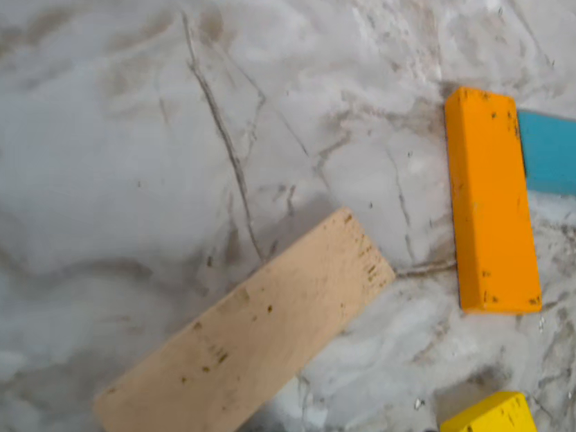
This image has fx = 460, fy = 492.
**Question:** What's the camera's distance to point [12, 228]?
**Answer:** 15.2 cm

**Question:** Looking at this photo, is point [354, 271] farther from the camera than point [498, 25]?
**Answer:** Nope

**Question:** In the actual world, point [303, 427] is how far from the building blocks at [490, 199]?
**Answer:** 10.3 cm

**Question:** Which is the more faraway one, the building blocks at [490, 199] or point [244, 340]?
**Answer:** The building blocks at [490, 199]

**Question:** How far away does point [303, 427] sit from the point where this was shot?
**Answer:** 15.3 cm

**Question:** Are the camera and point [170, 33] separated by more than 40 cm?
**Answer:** Nope

